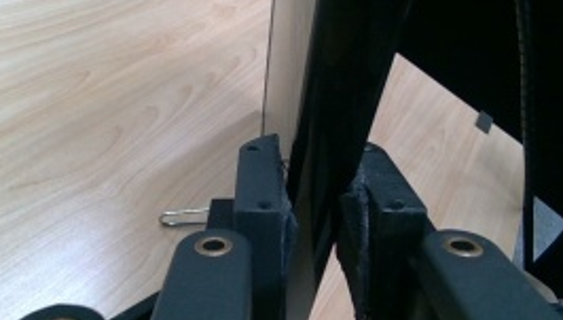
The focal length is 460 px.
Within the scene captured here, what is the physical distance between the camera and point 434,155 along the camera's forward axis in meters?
0.531

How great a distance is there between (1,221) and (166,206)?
108mm

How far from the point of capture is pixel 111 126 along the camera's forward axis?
36.2cm

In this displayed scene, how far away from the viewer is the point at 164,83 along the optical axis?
1.376 feet

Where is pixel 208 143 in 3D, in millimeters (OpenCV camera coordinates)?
(-64, -15, 395)

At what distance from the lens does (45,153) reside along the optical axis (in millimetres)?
321

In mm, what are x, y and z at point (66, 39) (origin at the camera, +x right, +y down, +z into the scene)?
(-193, -108, 404)

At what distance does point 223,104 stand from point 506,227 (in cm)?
33.0

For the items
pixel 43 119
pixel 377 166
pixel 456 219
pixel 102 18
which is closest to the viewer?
pixel 377 166

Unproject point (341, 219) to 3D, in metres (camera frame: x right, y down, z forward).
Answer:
(0.012, 0.012, 0.094)

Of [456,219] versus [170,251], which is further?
[456,219]

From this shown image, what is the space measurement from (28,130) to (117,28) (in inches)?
6.23

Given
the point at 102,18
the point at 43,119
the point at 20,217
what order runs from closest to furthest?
the point at 20,217, the point at 43,119, the point at 102,18

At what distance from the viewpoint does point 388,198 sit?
84mm

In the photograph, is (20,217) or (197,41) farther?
(197,41)

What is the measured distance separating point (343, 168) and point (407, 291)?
25mm

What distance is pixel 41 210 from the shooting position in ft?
0.959

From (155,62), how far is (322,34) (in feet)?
1.274

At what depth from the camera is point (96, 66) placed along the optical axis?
1.305ft

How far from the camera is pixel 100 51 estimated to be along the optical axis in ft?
1.351

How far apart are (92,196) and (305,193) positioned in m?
0.263

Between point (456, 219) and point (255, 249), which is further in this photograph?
point (456, 219)

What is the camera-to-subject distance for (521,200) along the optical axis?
1.801 feet
